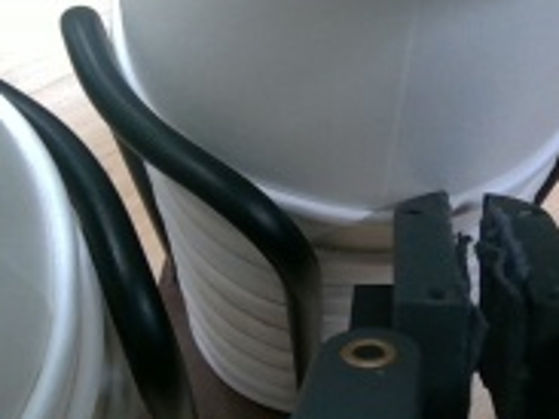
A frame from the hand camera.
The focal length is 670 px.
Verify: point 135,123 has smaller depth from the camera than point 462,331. No
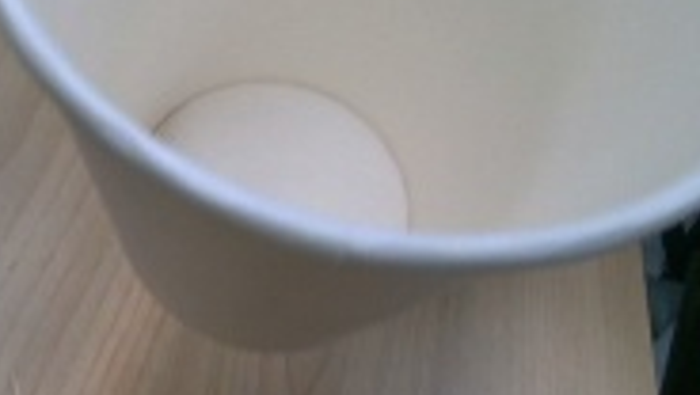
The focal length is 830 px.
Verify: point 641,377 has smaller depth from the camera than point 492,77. No
